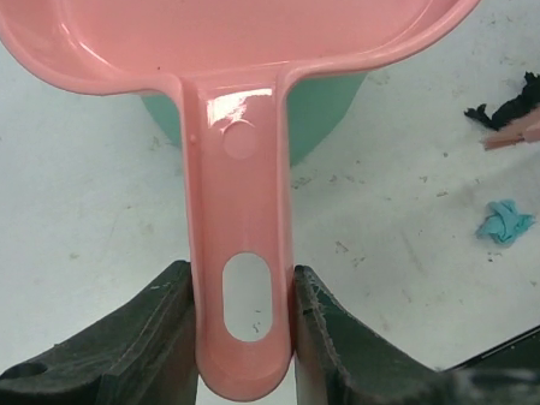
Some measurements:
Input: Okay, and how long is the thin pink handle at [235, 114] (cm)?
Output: I'd say 7.9 cm.
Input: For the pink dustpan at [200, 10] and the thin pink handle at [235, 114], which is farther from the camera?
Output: The pink dustpan is farther.
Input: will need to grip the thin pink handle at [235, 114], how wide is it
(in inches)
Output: I'd put it at 1.0 in.
